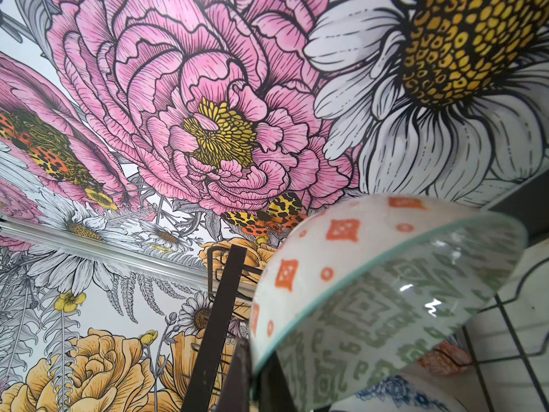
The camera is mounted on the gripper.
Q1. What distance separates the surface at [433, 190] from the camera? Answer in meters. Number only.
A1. 0.281

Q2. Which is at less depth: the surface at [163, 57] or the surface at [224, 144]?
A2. surface at [163, 57]

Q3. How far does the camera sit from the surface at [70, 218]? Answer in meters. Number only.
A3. 0.549

